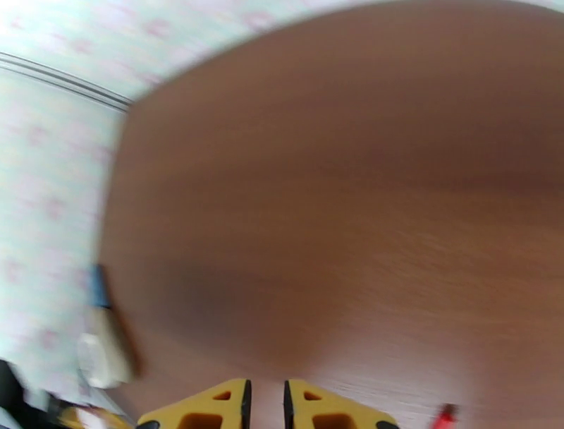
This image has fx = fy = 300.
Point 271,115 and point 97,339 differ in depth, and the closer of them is point 271,115.
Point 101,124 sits 63cm from the camera.
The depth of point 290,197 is 32cm.
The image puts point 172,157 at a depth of 46cm.
